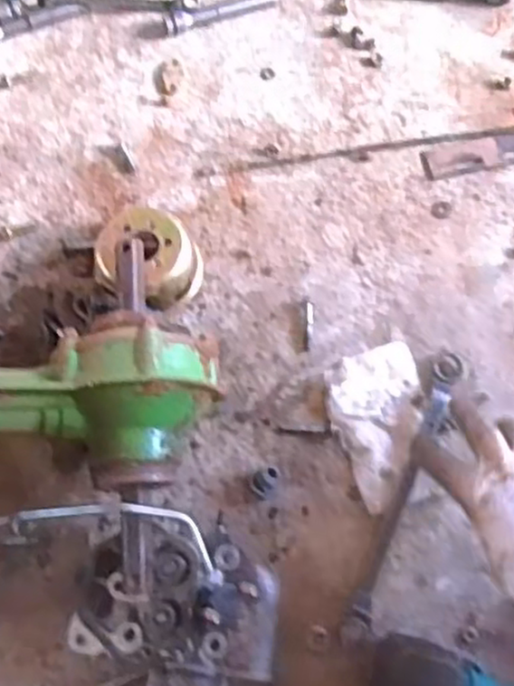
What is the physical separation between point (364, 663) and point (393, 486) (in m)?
0.146

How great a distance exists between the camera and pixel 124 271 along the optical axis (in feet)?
2.059

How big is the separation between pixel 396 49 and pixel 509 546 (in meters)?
0.559

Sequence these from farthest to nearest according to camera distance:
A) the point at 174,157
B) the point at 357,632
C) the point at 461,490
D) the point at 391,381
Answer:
the point at 174,157
the point at 391,381
the point at 357,632
the point at 461,490

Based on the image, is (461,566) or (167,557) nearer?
(167,557)

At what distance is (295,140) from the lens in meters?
0.760

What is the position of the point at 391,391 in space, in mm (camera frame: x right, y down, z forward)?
(125, 45, 674)

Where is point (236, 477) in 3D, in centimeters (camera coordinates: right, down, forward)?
(-1.8, 12.0, 64.9)

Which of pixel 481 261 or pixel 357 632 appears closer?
pixel 357 632

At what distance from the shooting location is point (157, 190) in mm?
738

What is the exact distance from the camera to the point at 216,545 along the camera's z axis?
0.593 m

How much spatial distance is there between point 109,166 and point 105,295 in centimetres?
16.6

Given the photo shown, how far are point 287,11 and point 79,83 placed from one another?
253mm

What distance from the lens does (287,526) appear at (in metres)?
0.644

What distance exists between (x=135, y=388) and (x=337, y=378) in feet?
0.699

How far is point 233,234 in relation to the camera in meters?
0.727

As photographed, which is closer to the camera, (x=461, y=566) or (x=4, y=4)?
(x=461, y=566)

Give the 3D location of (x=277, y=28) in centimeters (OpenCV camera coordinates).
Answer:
(2.3, -36.0, 80.3)

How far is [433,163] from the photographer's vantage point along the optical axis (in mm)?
752

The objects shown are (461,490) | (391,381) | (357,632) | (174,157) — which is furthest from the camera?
(174,157)

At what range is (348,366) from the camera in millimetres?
679

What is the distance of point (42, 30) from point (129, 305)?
39.1 centimetres

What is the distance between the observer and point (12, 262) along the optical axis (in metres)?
0.710
